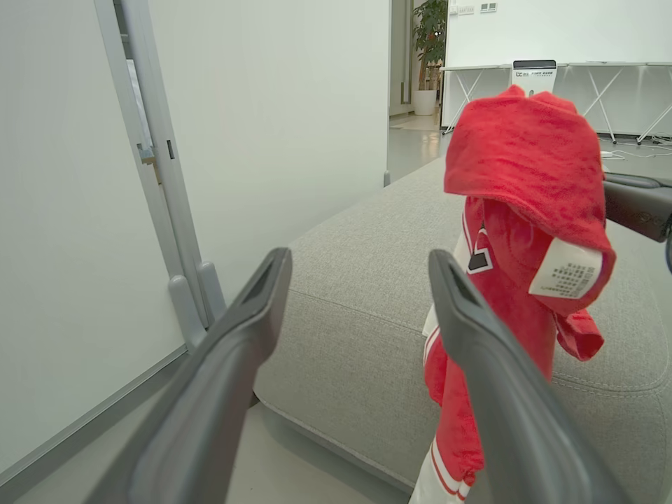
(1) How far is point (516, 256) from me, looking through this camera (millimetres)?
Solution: 159
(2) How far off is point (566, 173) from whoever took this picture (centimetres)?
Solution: 14.9
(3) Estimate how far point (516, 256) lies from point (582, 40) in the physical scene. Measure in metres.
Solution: 3.133
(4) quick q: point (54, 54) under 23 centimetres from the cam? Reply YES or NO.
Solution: NO
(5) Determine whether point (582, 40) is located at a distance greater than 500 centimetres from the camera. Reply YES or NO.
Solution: NO
